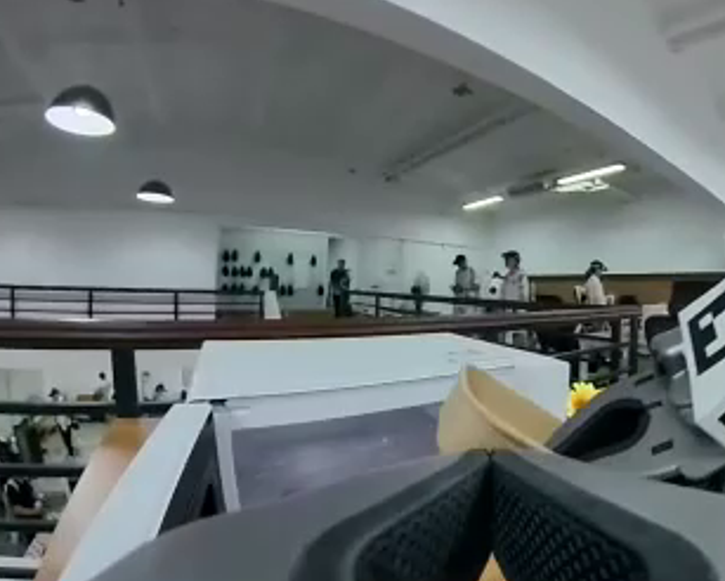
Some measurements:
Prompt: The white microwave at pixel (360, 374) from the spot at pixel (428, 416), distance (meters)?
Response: Just about 0.155 meters.

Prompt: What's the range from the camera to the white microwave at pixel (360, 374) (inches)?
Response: About 16.0 inches.

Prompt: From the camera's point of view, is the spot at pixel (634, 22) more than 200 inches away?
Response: no

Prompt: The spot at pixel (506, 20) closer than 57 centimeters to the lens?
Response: no

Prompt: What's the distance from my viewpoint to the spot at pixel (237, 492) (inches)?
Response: 12.3 inches, roughly.

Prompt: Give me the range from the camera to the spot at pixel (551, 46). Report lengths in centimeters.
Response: Around 136.8 centimeters.

